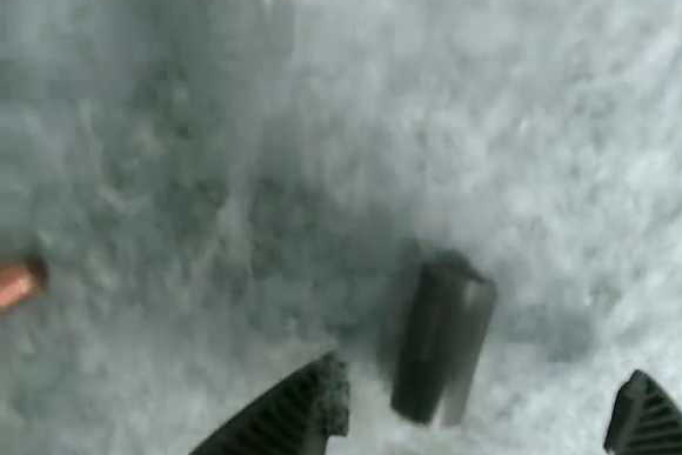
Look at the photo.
How far does the sleeve extend at its longest? A rough figure will do. Answer: about 4 centimetres
For this image, determine the depth of the sleeve. A rough figure will do. Answer: about 12 centimetres
will need to grip the sleeve, how wide is it
A rough figure will do. Answer: about 2 centimetres
